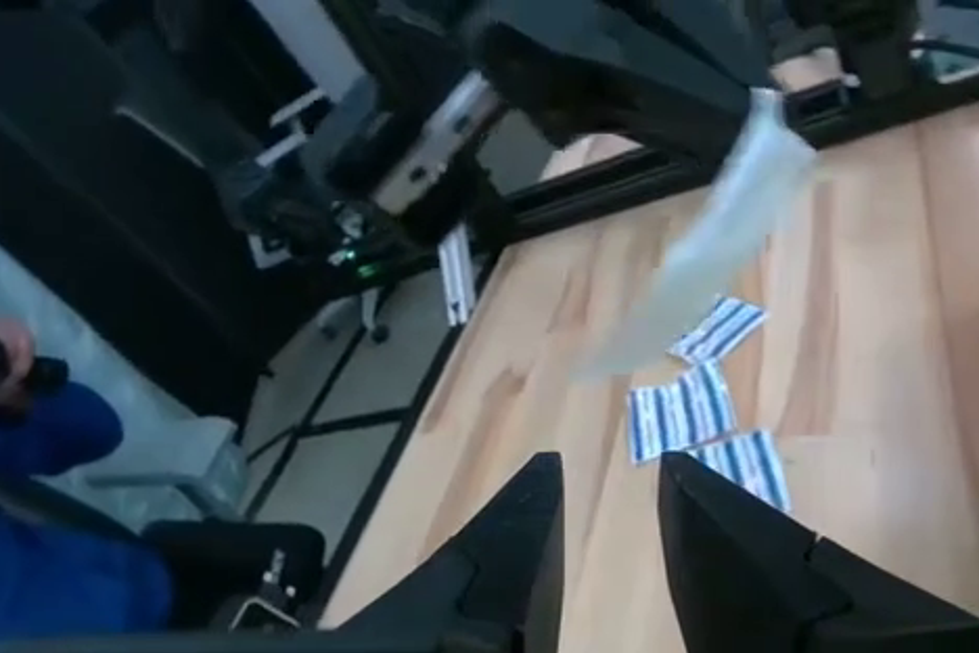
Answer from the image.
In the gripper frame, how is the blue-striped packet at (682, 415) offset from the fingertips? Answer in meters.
0.061 meters right, 0.110 meters down, 0.275 meters forward

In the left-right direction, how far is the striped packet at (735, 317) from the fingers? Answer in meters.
0.101 meters right

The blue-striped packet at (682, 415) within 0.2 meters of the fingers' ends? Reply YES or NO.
NO

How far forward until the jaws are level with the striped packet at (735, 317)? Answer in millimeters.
332 millimeters

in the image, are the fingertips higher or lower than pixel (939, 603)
higher

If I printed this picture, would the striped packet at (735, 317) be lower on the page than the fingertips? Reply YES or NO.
NO

